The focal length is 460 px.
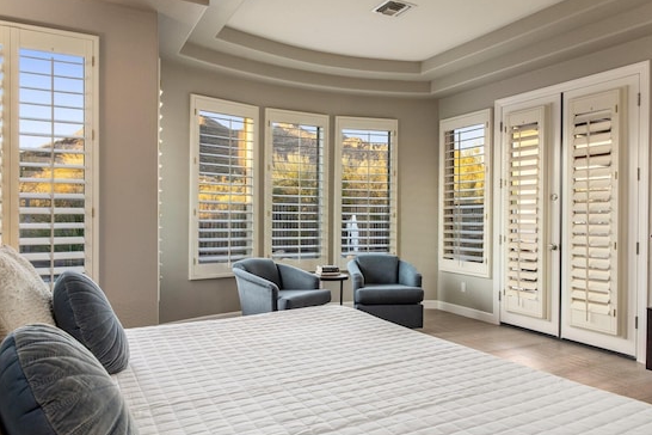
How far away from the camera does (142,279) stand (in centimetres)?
351

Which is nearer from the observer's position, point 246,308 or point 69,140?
point 69,140

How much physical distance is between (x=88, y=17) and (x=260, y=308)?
269cm

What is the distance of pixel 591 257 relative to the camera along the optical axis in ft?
14.4

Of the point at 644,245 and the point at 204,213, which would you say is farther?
the point at 204,213

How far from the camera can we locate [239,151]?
5.45 meters

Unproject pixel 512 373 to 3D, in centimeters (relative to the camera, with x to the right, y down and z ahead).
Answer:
(77, 64, 187)

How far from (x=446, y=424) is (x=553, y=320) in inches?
156

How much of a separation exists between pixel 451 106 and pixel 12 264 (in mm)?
5521

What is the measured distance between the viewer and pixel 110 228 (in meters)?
3.40

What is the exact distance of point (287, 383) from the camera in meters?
1.77

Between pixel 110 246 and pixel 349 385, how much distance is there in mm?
2365

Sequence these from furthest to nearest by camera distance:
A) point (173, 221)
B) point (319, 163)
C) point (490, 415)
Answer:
point (319, 163) > point (173, 221) > point (490, 415)

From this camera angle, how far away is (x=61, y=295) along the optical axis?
1849mm

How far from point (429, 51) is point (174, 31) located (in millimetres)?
2909

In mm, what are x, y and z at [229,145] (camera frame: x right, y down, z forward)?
(-1106, -833, 5387)

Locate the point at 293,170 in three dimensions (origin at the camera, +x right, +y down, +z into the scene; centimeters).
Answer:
(-41, -59, 582)

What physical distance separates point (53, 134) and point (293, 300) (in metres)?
2.28

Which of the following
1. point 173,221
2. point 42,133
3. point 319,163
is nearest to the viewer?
point 42,133

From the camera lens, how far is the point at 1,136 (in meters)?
3.08

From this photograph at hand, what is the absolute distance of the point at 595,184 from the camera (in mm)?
4353

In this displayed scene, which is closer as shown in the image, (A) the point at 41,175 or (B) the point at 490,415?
(B) the point at 490,415

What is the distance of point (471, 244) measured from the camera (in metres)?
5.87
